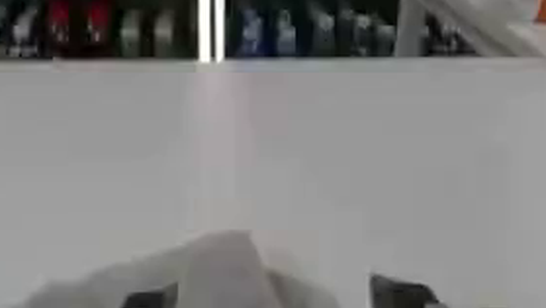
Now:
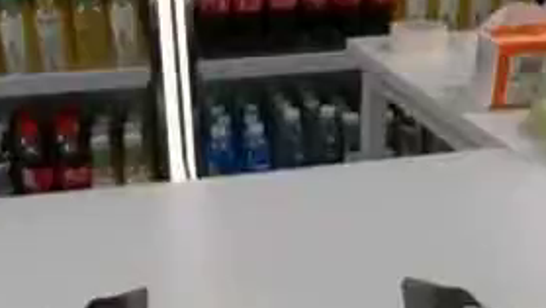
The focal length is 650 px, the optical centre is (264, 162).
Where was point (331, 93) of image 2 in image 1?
[367, 5]
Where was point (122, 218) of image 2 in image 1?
[152, 90]
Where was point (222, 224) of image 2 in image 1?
[252, 103]
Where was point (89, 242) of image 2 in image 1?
[117, 108]
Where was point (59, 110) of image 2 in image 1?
out of view
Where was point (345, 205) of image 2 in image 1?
[378, 96]
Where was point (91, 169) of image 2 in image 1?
hidden
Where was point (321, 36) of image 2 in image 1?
out of view
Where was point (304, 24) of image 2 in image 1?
out of view
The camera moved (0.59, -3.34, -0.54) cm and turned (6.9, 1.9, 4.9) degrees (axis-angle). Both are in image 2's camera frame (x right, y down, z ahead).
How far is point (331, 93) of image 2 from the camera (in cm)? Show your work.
In image 1: (367, 5)
Lens distortion: small
Corrected for the turn = (367, 5) rotated by (-6.9, -1.9, -4.9) degrees = (333, 79)
Disparity in y = 79 - 93 = -14 px
Pixels from centre = 79 - 162 = -83 px
Depth = (focal length * move down - pixels from centre * move ahead) / disparity = (650 * (-3.34) - (-83) * (-0.54)) / (-14) = (-2171 - 44.82) / (-14) = -2215.82 / (-14) = 158.3 cm
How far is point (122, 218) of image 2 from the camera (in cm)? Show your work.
In image 1: (152, 90)
Lens distortion: small
Corrected for the turn = (152, 90) rotated by (-6.9, -1.9, -4.9) degrees = (128, 179)
Disparity in y = 179 - 218 = -39 px
Pixels from centre = 179 - 162 = 17 px
Depth = (focal length * move down - pixels from centre * move ahead) / disparity = (650 * (-3.34) - 17 * (-0.54)) / (-39) = (-2171 - (-9.18)) / (-39) = -2161.82 / (-39) = 55.4 cm
